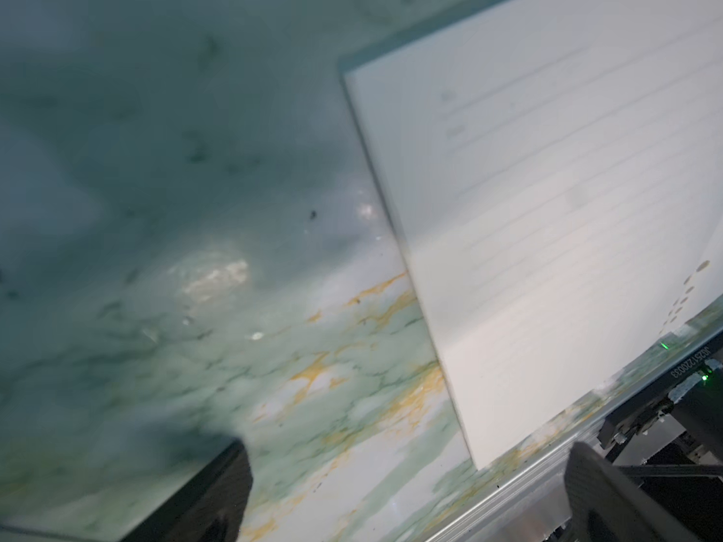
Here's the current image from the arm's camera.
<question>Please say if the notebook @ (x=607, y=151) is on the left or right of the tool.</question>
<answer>Right.</answer>
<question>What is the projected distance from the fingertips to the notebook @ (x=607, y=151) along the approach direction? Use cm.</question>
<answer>3.0 cm.</answer>
